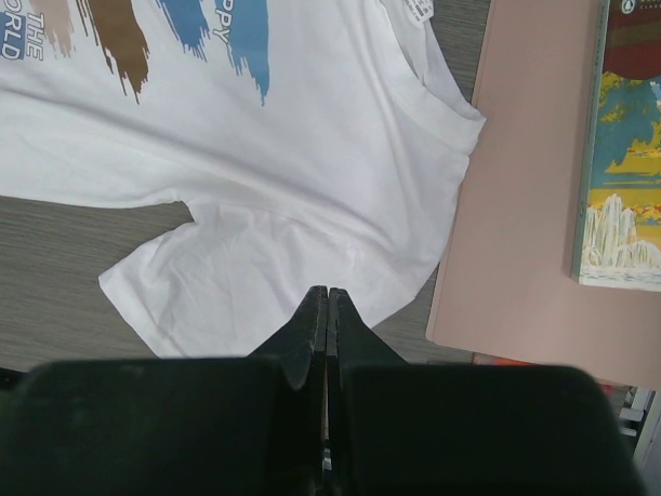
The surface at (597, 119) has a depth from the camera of 27.1cm.
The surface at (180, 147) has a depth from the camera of 31.7cm.
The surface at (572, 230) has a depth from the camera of 30.3cm.
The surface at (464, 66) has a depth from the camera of 29.6cm.
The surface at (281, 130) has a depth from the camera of 31.1cm.
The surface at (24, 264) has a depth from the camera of 35.0cm.
